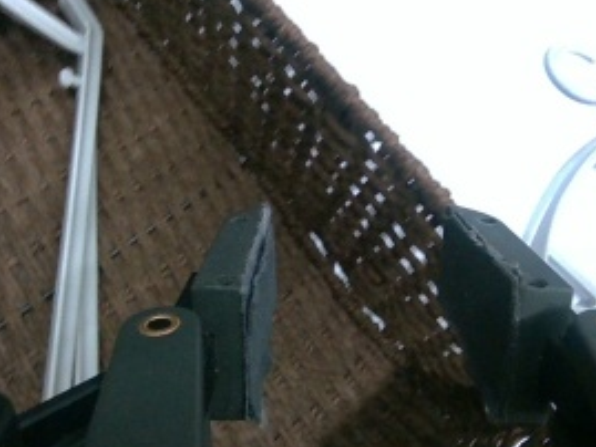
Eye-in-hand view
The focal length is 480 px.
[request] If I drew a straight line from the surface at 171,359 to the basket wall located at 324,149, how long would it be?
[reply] 0.155 m
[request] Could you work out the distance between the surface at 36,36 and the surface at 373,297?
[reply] 0.249 m
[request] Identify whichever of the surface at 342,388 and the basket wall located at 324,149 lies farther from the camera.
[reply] the surface at 342,388
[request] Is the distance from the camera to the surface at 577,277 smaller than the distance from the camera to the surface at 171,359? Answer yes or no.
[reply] no
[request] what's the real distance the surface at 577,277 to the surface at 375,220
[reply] 0.185 m
